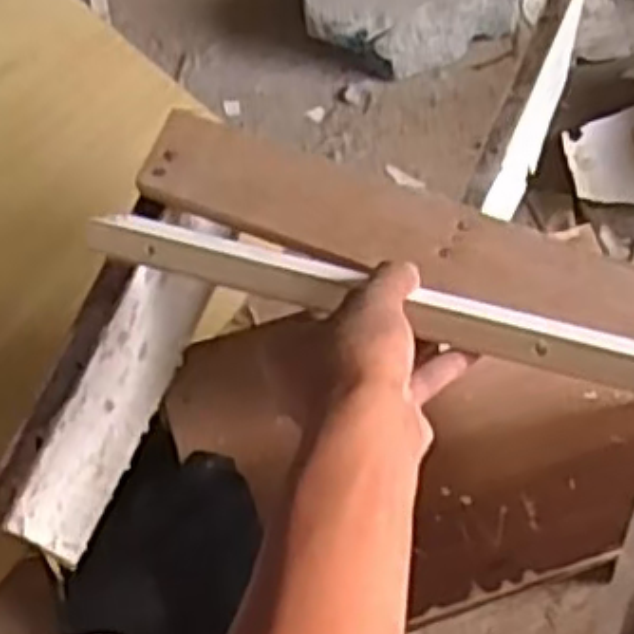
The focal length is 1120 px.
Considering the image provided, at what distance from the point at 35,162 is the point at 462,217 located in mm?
483

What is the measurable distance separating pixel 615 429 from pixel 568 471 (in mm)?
42

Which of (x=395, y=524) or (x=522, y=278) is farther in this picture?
(x=522, y=278)

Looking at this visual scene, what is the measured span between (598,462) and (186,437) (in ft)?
0.892

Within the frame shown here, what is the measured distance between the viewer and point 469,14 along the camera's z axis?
105.9cm

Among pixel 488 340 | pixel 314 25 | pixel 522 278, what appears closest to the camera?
pixel 488 340

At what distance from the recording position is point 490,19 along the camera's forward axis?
107.0 centimetres

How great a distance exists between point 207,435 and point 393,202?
0.742ft

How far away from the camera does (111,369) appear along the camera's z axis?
65.2 cm

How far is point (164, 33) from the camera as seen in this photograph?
113.6 cm

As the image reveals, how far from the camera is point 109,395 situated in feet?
2.179

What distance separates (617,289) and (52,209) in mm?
535

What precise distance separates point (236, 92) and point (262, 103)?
0.095 feet

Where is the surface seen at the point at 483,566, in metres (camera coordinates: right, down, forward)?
(0.106, 0.159, 0.700)

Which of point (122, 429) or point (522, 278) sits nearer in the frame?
point (522, 278)

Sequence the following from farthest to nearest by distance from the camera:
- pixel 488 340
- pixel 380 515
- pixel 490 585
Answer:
1. pixel 490 585
2. pixel 488 340
3. pixel 380 515

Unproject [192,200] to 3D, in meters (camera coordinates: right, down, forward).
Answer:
(-0.068, -0.065, 0.630)

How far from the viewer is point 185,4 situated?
1.149m

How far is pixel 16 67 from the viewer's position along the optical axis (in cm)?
98.5

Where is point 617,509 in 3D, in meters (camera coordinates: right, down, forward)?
(0.194, 0.124, 0.705)

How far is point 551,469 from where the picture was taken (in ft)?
2.352

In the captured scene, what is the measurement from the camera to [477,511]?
71.2 cm

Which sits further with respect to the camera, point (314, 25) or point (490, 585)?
point (314, 25)
